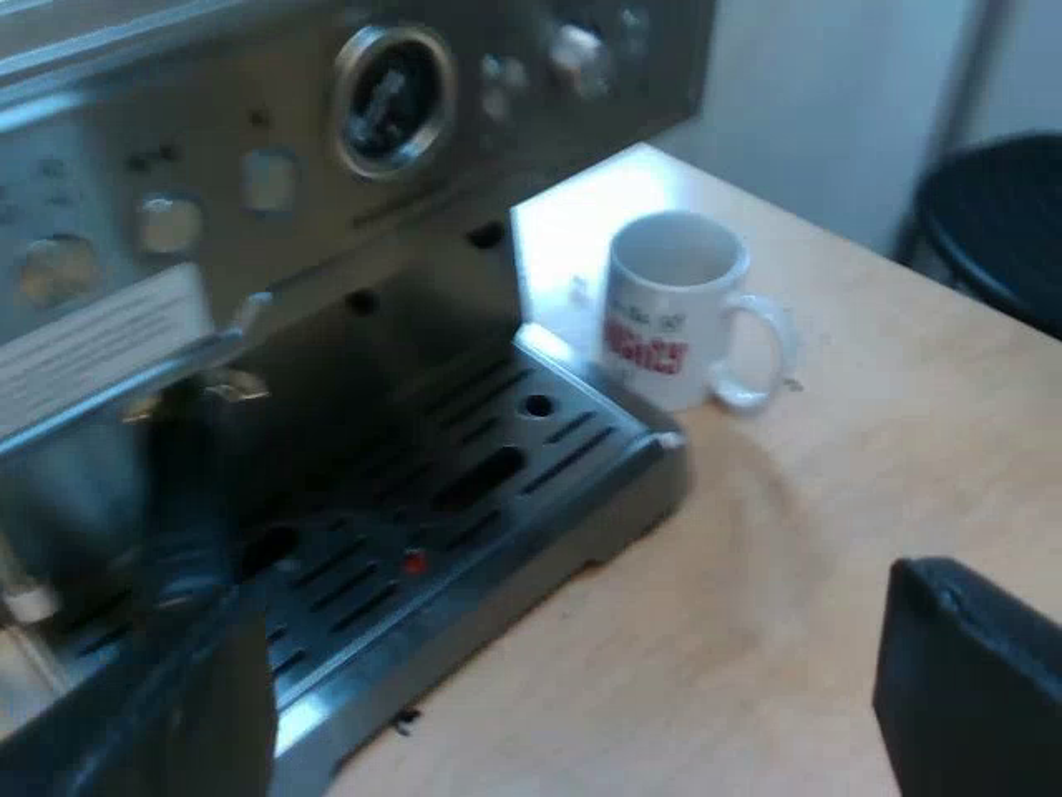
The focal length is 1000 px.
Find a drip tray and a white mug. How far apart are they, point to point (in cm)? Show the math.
Drip tray: pixel (518, 474), depth ≈ 48.9 cm
White mug: pixel (676, 298), depth ≈ 54.3 cm
Gap across the image ≈ 12.5 cm
Depth gap = 54.3 − 48.9 = 5.4 cm
Distance = √(gap across the image² + depth gap²) = √(12.5² + 5.4²) = 13.6 cm
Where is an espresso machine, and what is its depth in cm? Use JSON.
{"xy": [277, 381], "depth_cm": 45.8}
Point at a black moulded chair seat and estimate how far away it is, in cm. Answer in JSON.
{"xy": [989, 203], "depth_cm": 115.7}
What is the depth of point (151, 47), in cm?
23.2
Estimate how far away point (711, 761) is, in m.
0.446
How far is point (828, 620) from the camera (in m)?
0.503
